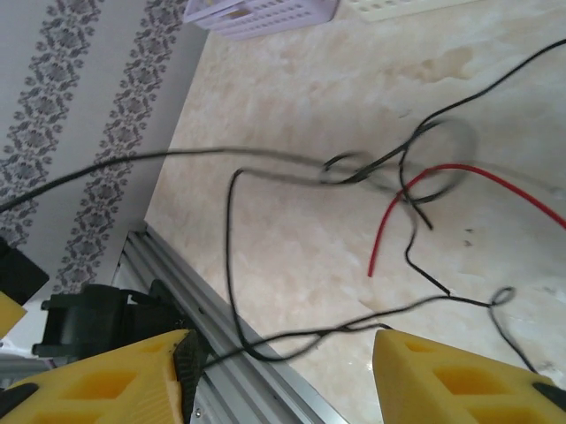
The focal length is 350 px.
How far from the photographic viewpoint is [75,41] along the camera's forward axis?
590 millimetres

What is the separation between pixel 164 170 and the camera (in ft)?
2.151

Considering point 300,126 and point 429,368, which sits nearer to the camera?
point 429,368

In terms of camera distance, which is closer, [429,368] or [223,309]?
[429,368]

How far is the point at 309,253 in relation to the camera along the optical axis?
32.4 centimetres

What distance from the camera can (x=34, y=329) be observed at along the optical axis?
36.7cm

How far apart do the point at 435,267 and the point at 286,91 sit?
0.276m

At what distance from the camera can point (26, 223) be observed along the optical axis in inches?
24.38

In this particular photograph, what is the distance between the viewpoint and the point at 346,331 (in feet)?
0.901

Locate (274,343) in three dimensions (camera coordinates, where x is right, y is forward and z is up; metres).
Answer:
(-0.008, 0.330, -0.121)

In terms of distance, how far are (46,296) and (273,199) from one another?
560 millimetres

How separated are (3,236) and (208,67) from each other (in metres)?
0.466

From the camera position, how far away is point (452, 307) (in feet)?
0.720

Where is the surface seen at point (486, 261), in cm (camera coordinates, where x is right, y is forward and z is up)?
(12.4, 21.1, -2.8)

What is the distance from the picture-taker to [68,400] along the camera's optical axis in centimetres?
6.0

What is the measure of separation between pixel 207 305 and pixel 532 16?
0.422 m

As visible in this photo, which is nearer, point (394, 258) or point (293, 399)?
point (394, 258)

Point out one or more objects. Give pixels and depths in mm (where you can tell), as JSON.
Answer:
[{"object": "aluminium rail", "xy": [257, 383], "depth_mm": 336}, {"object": "red cable", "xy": [384, 219]}]
